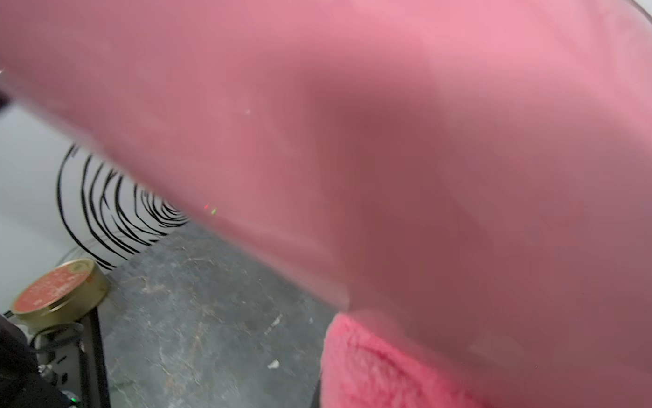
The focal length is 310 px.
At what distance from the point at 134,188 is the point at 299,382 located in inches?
18.80

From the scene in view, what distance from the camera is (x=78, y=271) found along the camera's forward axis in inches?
19.12

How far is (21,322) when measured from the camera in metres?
0.476

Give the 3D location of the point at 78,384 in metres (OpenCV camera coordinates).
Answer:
(-0.259, 0.177, 0.356)

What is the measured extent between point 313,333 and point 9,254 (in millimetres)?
509

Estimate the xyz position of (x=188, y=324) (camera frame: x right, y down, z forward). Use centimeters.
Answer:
(-16.1, 13.3, 38.9)

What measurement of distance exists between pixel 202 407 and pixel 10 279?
1.446ft

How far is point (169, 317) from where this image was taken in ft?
1.344

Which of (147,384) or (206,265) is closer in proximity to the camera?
(147,384)

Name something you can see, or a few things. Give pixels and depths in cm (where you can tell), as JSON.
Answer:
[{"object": "pink thermos", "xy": [348, 62]}, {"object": "fluffy pink cloth", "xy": [420, 403]}, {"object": "red-lidded tin", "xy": [57, 291], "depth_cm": 45.7}]

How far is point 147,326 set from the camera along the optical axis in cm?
41.1

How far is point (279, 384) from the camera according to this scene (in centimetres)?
28.9

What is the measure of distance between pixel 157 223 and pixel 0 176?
0.215 metres

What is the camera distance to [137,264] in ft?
1.754

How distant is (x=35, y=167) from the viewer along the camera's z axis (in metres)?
0.510

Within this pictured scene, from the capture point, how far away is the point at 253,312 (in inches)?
14.54

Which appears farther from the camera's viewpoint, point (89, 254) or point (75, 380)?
point (89, 254)

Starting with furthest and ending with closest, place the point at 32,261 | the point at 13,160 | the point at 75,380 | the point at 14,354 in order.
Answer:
the point at 32,261 > the point at 13,160 > the point at 75,380 > the point at 14,354
